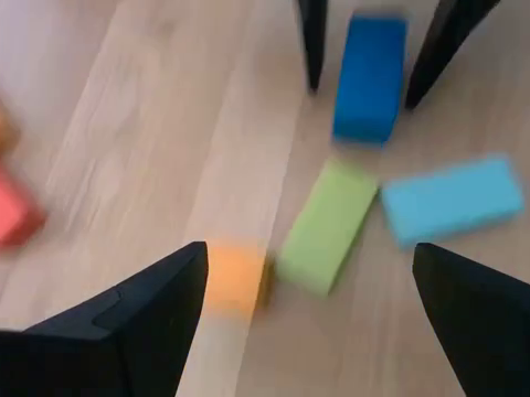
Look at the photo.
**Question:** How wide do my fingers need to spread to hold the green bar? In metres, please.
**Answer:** 0.028 meters

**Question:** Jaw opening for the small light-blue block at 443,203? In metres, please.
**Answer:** 0.030 meters

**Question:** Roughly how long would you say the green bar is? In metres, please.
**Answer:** 0.062 meters

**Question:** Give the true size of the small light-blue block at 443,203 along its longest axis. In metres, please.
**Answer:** 0.062 meters

